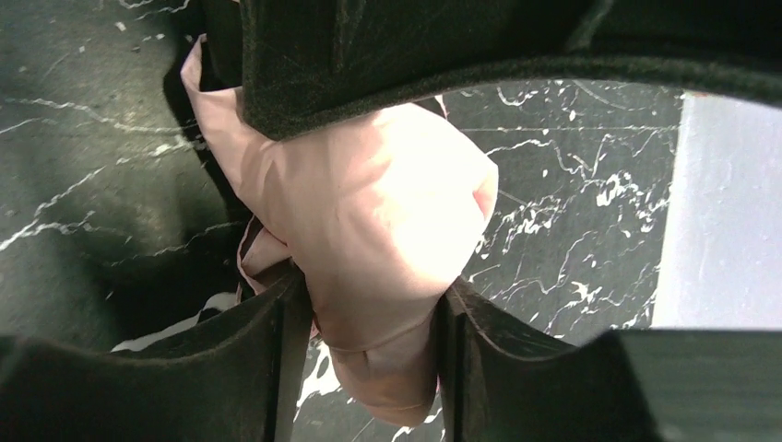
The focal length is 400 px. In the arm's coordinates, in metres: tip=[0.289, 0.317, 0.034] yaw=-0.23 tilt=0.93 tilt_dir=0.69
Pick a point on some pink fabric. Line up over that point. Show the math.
Pink fabric: pixel (367, 193)
Spot straight below the gripper: (338, 260)
Gap right in the image ~ -0.026 m, after correcting for the viewing angle (in raw pixels, the point is right of the landing spot)
Gap up in the image ~ 0.034 m
Image right, in the arm's axes = (cos(yaw), sin(yaw)) = (cos(-0.23), sin(-0.23)) = (0.974, -0.228)
Image up, in the arm's axes = (-sin(yaw), cos(yaw)) = (0.228, 0.974)
Move = gap right * image right + gap up * image up = -0.026 * (0.974, -0.228) + 0.034 * (0.228, 0.974) = (-0.018, 0.039) m
Goal = tip + move = (0.289, 0.317) + (-0.018, 0.039) = (0.271, 0.356) m
Distance to move = sqrt((-0.018)**2 + 0.039**2) = 0.043 m
Lined up before the move (within 0.02 m)? 0.043 >= 0.02, so no
